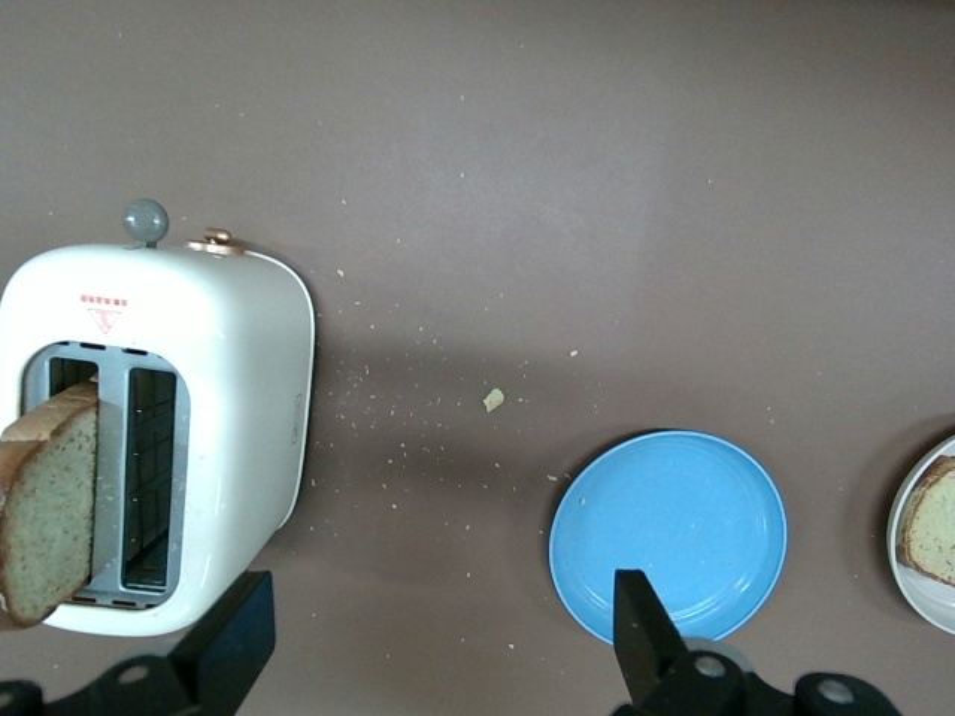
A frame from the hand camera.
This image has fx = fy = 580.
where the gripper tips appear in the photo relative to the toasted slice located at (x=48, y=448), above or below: below
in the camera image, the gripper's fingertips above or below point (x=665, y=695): above
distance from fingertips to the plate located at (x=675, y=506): 37.5 cm
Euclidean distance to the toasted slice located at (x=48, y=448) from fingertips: 22.7 cm
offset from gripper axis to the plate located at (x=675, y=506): 17.4 cm right, then 8.7 cm down
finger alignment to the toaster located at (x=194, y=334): 14.1 cm left, then 6.5 cm up
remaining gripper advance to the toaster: 14.3 cm
